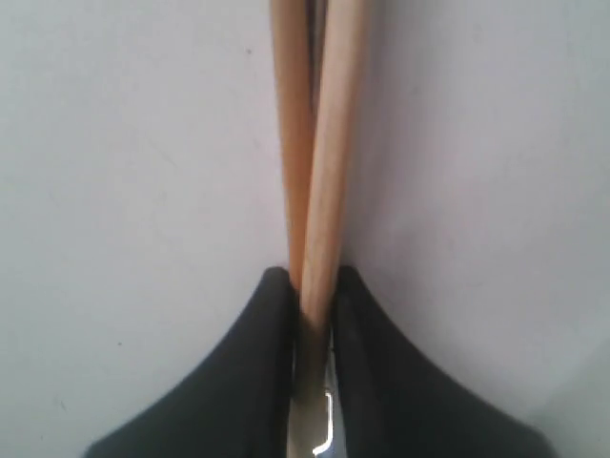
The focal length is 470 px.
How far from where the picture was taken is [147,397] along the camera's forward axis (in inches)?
5.56

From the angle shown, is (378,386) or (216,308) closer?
(378,386)

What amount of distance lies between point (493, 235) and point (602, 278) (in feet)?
0.101

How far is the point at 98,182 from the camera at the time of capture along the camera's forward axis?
0.116 m

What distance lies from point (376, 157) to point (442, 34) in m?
0.029

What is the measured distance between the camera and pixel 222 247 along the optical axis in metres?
0.120

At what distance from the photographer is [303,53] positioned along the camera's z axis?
98 mm

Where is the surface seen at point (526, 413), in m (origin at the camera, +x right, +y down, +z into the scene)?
(0.064, 0.059, 0.136)

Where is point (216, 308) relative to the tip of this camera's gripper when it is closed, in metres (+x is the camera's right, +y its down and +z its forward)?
(-0.023, -0.005, 0.007)

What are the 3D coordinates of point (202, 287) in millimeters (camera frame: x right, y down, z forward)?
(-27, 21, 125)

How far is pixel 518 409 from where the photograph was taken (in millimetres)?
136

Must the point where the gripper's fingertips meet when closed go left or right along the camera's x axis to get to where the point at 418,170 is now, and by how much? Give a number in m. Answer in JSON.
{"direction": "right", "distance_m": 0.027}

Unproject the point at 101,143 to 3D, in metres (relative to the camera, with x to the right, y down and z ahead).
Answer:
(-0.048, -0.016, 0.112)

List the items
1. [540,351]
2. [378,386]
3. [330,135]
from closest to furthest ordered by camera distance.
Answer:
[378,386], [330,135], [540,351]

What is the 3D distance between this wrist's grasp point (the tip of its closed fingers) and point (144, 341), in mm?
46

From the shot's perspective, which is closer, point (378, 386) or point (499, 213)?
point (378, 386)

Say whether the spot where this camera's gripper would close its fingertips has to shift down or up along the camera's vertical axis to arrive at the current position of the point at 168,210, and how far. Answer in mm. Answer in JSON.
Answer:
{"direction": "up", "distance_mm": 32}

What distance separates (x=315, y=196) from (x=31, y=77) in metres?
0.070

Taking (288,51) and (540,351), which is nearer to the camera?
(288,51)

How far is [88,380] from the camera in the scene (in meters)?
0.140

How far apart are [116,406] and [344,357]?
90mm

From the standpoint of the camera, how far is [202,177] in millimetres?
113

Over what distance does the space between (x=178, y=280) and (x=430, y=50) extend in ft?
0.273

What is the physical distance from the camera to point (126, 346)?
0.441ft

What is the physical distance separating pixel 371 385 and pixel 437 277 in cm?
5.2

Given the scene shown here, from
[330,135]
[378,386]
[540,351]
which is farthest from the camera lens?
[540,351]

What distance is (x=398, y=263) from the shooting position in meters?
0.119
